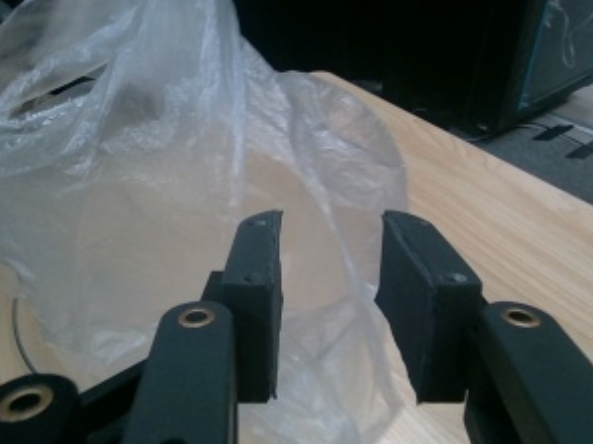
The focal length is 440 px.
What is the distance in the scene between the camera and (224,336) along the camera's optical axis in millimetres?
64

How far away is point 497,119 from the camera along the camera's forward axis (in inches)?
57.47

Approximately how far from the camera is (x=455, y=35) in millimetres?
1328

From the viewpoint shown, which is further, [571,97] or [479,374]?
[571,97]

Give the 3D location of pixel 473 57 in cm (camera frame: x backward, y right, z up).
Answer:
(-132.9, 54.1, 50.4)

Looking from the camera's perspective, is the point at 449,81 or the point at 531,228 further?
the point at 449,81

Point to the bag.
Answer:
[121,161]

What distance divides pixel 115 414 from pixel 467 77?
1.513 meters

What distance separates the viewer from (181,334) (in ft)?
0.212

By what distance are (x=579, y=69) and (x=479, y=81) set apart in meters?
0.575

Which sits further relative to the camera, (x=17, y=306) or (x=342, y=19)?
(x=342, y=19)

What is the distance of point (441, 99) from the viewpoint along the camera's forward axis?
1494mm

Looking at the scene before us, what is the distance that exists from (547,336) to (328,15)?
1.565 meters

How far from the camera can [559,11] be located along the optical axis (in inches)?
54.59

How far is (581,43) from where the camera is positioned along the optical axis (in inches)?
61.61

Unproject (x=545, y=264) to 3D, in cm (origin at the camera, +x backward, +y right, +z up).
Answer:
(-36.3, 20.8, -3.5)

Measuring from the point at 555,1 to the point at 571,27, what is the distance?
19.0cm

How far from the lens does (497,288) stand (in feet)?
1.149
